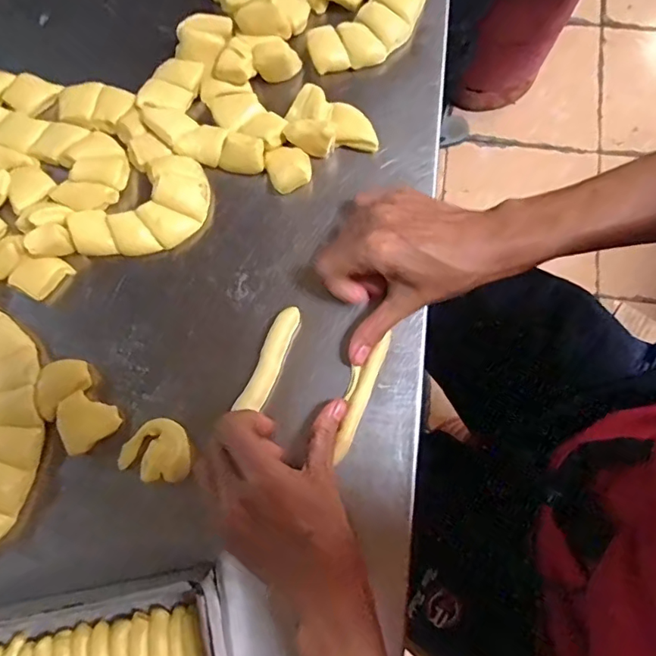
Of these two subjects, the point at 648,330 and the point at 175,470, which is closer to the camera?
the point at 175,470

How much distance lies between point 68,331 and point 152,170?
148 millimetres

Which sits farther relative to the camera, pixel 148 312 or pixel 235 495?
pixel 148 312

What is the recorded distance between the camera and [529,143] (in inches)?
53.63

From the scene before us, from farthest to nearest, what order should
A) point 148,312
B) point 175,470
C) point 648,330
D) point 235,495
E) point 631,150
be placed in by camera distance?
point 631,150 > point 648,330 > point 148,312 > point 175,470 > point 235,495

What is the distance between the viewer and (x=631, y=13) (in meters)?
1.492

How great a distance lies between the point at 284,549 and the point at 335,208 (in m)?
0.264

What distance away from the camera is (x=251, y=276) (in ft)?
1.350

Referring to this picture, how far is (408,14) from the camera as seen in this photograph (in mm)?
449

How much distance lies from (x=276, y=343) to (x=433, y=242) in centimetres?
14.1

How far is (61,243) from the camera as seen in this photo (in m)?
0.397

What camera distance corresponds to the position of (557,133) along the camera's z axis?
4.453 ft

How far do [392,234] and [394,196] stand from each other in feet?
0.117

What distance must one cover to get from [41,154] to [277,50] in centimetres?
22.3

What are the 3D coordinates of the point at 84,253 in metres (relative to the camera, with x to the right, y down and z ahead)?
(-0.202, -0.062, 0.408)

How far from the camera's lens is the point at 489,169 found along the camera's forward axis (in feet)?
4.417

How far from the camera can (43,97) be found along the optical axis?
43.9 centimetres

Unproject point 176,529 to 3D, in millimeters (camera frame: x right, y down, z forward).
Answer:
(-113, 149, 367)

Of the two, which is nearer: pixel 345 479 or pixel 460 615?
pixel 345 479

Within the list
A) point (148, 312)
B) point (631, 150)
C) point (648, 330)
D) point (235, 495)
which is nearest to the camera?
point (235, 495)

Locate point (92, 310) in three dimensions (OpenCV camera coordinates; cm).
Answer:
(-19.3, -1.4, 40.4)

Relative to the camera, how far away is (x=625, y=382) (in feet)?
1.591

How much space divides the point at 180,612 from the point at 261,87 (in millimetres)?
431
